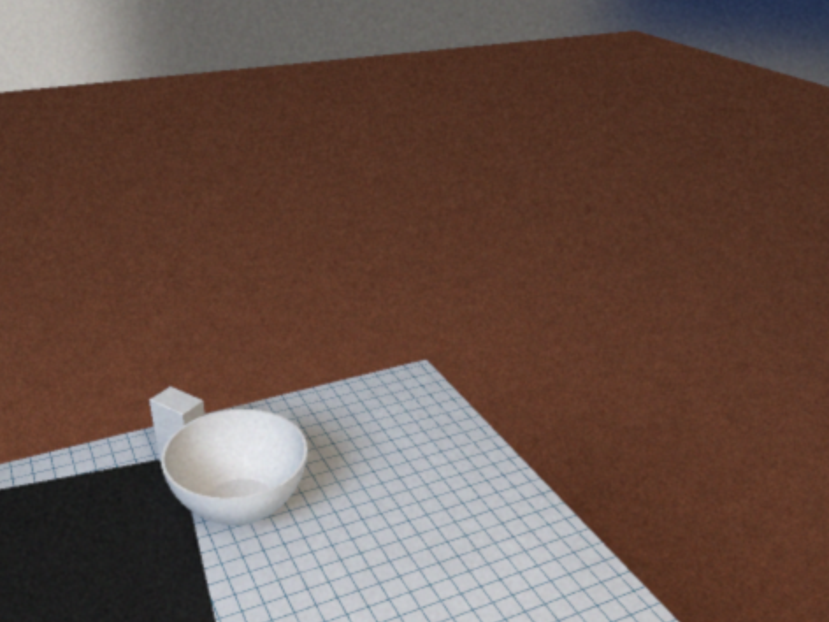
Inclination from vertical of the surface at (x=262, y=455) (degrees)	36 degrees
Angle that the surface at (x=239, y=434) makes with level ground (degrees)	67 degrees
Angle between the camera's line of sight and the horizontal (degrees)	29 degrees
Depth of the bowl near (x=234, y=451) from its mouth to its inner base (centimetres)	4.9 centimetres
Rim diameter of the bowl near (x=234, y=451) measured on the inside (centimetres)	10.3 centimetres
